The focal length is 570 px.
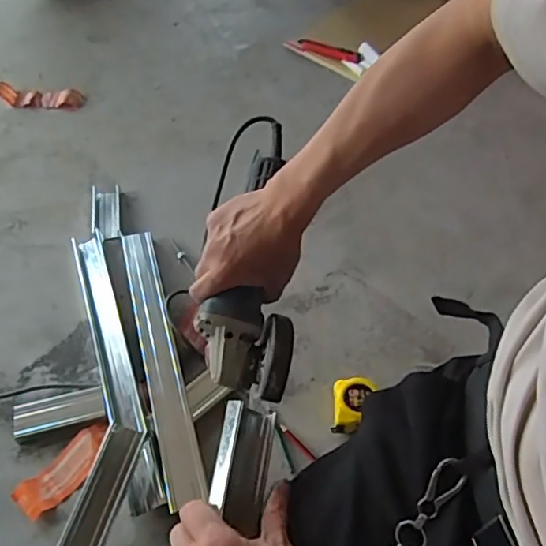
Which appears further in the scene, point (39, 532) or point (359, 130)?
point (39, 532)

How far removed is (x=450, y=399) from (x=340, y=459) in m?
0.124

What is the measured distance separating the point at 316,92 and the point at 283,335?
0.806m

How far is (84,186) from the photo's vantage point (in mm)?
1065

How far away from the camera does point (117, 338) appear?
0.860 meters

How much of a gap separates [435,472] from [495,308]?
545 mm

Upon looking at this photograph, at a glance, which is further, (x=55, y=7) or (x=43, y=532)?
(x=55, y=7)

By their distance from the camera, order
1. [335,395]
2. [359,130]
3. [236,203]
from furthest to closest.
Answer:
[335,395] → [236,203] → [359,130]

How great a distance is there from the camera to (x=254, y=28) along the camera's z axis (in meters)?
1.421

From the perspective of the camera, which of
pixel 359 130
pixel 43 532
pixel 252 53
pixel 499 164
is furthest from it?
pixel 252 53

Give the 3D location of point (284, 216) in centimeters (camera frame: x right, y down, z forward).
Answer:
(1.1, -5.4, 55.7)

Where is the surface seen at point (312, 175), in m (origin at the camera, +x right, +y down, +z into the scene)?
(0.037, -0.090, 0.536)

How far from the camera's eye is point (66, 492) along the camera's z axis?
71.1cm

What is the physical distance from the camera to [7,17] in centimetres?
142.0

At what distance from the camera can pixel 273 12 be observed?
148.0cm

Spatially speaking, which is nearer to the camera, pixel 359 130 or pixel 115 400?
pixel 359 130

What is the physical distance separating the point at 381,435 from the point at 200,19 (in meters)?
1.238

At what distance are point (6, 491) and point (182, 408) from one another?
24.5cm

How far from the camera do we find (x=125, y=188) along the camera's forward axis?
1053 millimetres

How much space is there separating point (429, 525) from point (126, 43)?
1.271 meters

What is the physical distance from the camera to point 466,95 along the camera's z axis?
0.506 metres

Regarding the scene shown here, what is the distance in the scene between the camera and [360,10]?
1488mm

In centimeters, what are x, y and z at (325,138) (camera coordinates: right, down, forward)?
(4.8, -12.3, 53.2)
